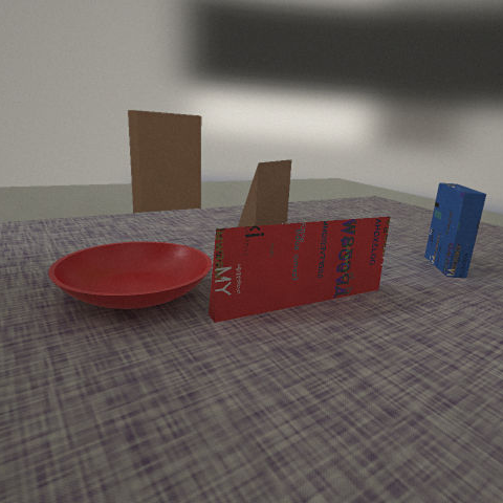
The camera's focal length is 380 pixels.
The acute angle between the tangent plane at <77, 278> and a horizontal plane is 41 deg.
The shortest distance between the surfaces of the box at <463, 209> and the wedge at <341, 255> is 8.0 centimetres.
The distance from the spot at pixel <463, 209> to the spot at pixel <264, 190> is 20.3 centimetres.
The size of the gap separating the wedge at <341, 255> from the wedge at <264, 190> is 15.5 centimetres.
